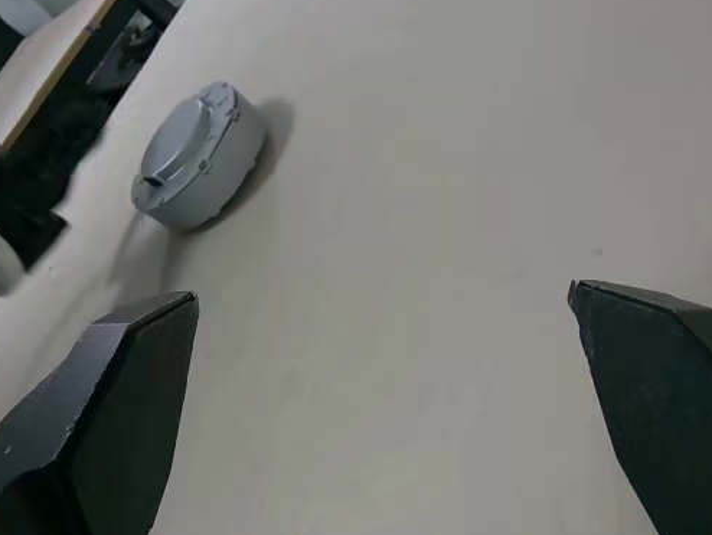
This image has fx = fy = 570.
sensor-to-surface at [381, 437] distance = 17.5 centimeters
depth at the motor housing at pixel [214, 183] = 29.1 centimeters
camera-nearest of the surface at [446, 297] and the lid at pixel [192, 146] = the surface at [446, 297]
